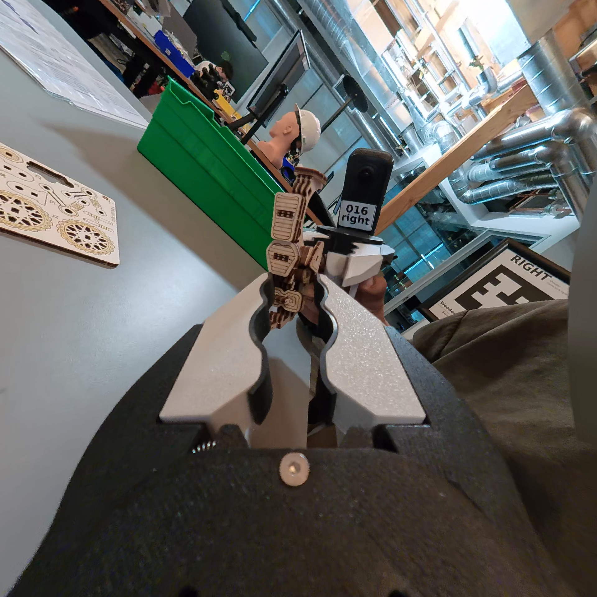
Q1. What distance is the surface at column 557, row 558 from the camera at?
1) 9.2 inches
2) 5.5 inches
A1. 2

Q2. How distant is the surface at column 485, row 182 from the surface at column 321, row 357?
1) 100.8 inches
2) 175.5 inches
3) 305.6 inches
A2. 2

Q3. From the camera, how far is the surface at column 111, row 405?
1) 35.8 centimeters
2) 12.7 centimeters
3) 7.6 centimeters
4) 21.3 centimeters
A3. 2

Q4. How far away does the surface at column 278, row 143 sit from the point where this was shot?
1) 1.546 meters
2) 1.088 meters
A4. 1

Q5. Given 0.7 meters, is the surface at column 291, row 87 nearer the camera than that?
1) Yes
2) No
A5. 2

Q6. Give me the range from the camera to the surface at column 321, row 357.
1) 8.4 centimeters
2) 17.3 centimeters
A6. 1

